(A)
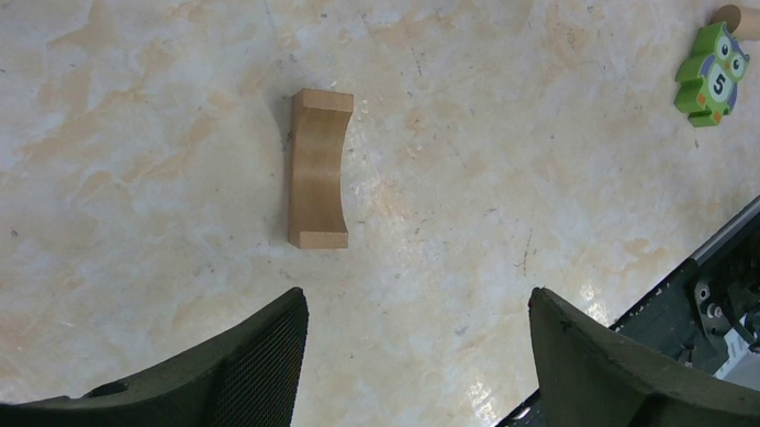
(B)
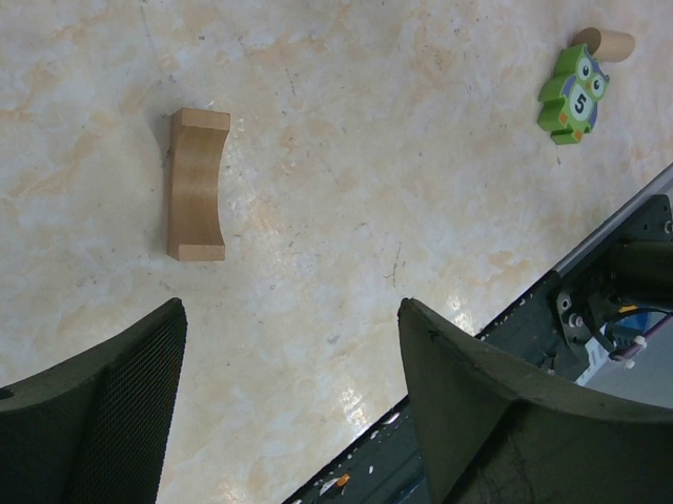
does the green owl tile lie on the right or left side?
right

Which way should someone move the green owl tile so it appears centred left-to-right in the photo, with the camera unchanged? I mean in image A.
left

